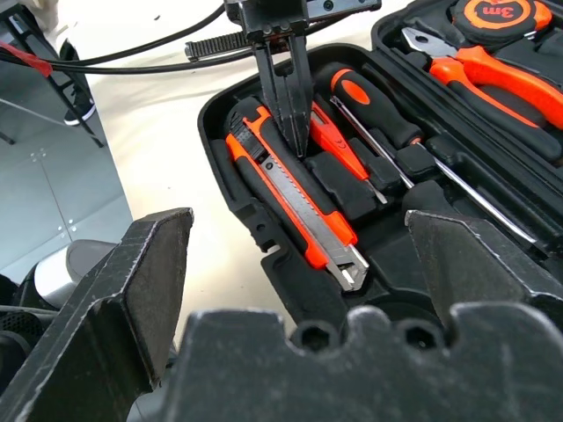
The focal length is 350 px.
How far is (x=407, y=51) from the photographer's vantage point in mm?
266

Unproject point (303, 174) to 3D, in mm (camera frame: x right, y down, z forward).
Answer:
(16, -22, 217)

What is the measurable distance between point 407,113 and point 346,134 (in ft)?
0.138

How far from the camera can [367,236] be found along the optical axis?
0.196m

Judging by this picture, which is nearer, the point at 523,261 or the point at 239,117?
the point at 523,261

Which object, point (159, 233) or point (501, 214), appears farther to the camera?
point (501, 214)

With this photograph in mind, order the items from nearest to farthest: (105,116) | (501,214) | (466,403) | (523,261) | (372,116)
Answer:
(466,403) < (523,261) < (501,214) < (372,116) < (105,116)

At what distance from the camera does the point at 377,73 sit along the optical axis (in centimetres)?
25.2

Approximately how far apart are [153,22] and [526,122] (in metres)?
0.378

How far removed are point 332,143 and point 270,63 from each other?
0.206ft

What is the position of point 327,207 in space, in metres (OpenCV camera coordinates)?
(0.029, -0.001, 0.202)

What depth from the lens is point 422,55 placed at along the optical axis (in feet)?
0.828

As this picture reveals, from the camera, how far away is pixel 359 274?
18.1 centimetres

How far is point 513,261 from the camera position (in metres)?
0.063

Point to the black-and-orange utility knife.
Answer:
[295, 198]

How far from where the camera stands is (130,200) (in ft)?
0.842

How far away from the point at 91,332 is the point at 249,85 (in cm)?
24.0

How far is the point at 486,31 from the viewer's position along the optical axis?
0.827 ft
